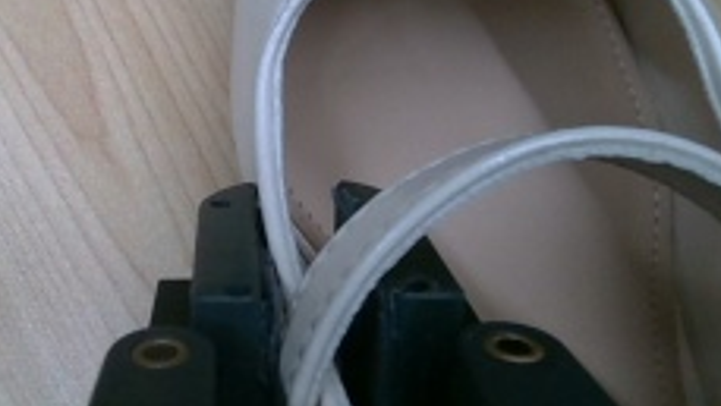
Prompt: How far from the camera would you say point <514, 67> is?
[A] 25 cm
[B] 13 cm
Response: B

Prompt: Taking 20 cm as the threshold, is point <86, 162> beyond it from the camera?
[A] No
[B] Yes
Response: A

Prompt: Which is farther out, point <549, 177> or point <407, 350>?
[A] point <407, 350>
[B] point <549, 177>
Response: B

